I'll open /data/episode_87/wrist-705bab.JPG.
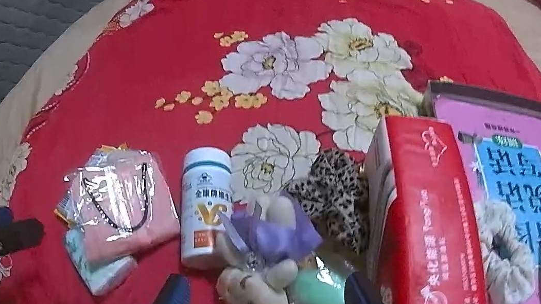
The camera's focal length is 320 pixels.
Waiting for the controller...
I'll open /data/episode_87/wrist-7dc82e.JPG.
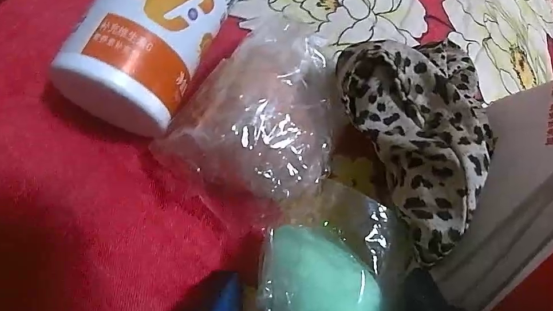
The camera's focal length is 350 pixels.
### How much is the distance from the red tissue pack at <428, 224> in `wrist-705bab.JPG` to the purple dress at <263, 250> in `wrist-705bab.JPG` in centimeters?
11.5

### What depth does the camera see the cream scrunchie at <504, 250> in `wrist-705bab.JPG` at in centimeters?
24.4

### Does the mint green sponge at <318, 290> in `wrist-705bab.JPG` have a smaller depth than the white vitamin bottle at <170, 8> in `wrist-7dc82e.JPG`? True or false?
false

